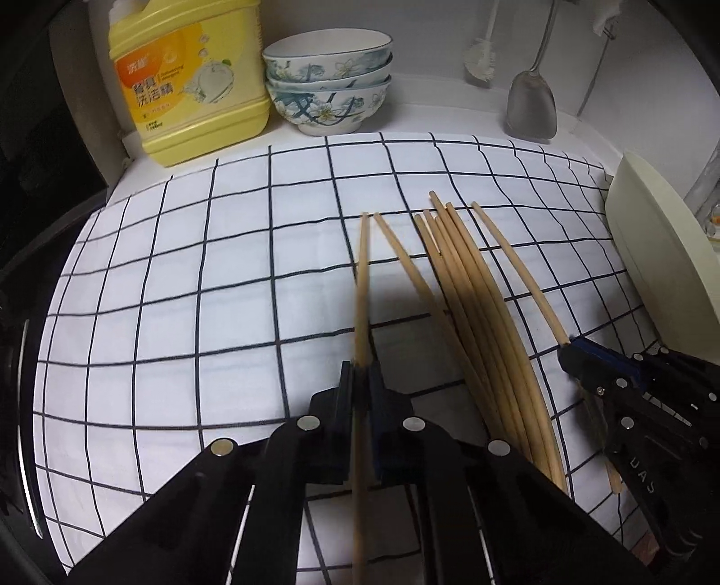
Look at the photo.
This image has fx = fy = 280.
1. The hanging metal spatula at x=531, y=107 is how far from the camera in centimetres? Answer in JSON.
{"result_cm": 22.7}
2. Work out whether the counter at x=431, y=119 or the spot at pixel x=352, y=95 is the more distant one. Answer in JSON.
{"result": "counter at x=431, y=119"}
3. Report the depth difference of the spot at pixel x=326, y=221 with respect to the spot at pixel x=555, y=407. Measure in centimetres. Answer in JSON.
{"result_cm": 5.2}
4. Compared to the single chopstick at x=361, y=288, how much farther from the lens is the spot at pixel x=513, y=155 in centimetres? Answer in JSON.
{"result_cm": 6.9}
